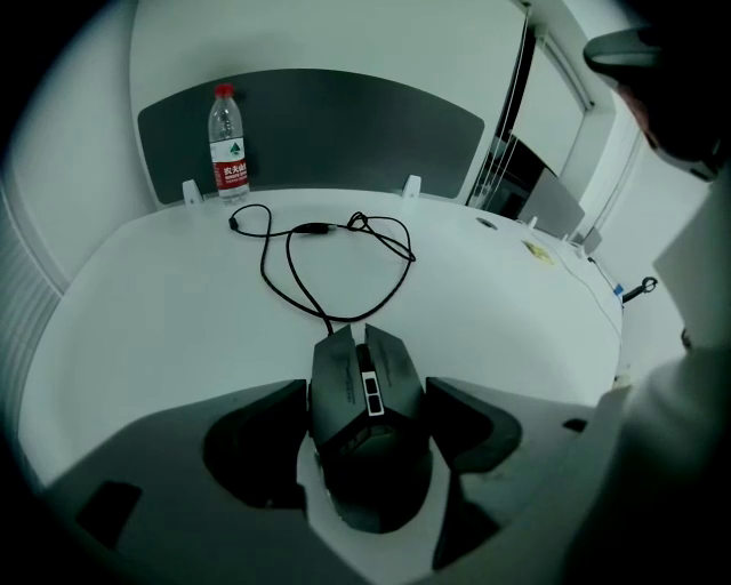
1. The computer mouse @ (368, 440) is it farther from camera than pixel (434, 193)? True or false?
False
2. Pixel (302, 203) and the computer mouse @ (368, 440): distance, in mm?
345 mm
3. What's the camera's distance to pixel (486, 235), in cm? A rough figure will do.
34 cm
